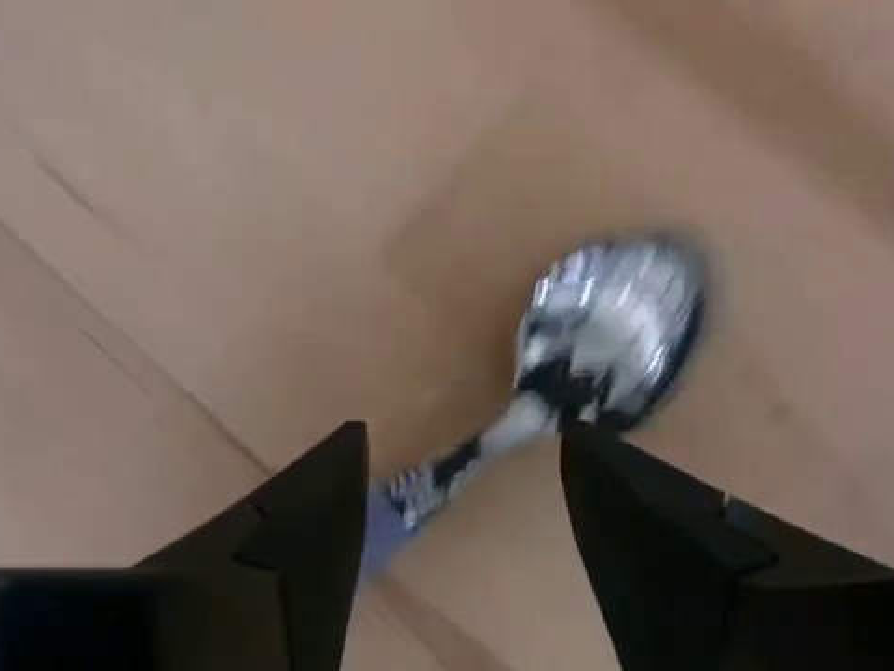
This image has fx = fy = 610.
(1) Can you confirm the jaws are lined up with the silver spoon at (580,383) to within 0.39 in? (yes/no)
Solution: no
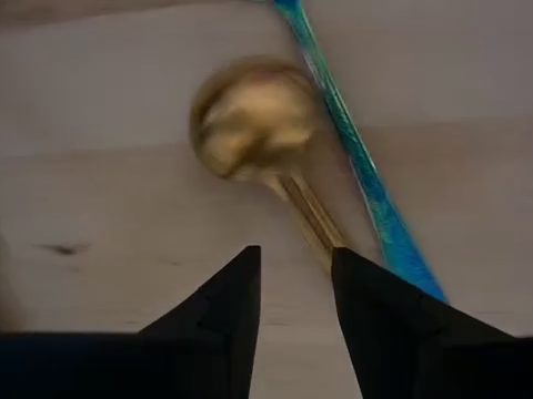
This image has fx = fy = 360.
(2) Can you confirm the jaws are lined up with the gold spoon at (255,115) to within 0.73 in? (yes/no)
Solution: no
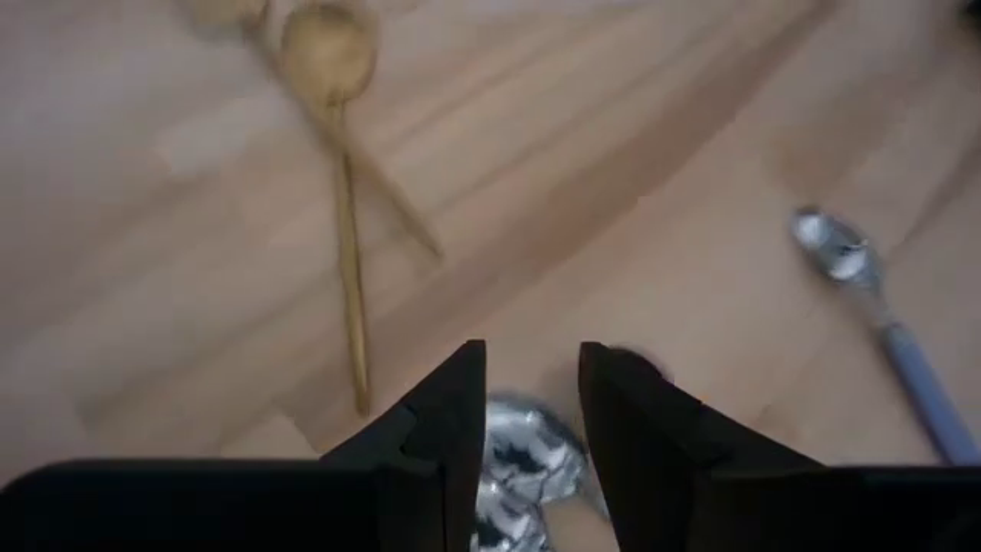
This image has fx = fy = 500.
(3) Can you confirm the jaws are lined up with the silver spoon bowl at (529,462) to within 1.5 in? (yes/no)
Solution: no
